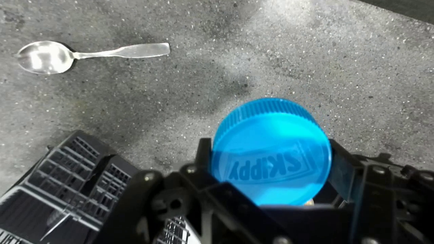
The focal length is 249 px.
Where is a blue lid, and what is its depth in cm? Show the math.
Pixel: (271, 162)
Edge pixels: (223, 120), (324, 183)
Apparent size = sqrt((324 - 223)^2 + (183 - 120)^2) = 119 px
Actual size: about 7.0 cm
Distance from the camera = focal length * actual size / apparent size = 249 * 7.0 / 119 = 14.6 cm
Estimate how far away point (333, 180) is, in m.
0.15
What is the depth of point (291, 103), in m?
0.14
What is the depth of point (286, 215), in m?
0.09
